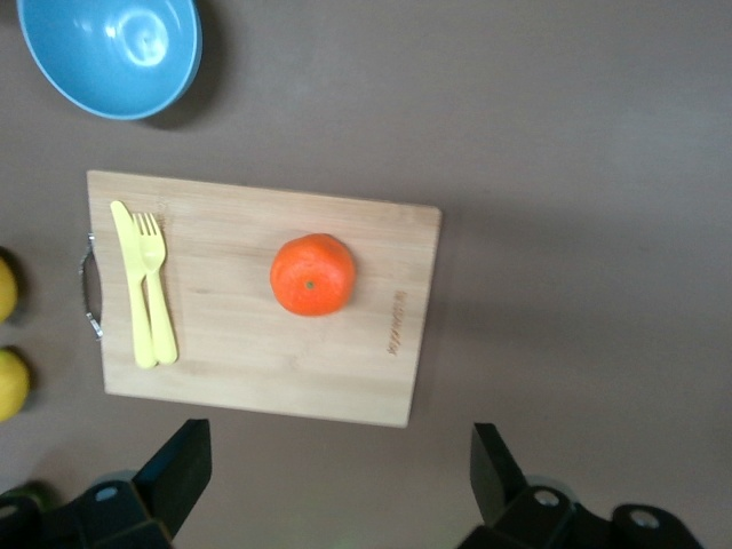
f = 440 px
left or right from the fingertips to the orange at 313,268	Left
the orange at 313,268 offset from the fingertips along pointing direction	8 in
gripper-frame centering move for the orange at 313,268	Left 1 in / up 2 in
